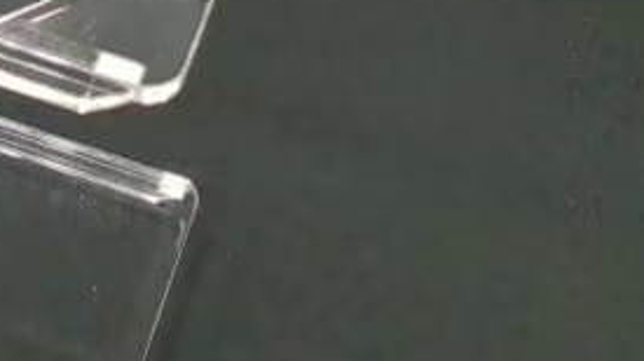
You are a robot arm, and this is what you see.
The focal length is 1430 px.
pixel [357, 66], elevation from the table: 0.0 cm.
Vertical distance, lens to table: 34.6 cm.
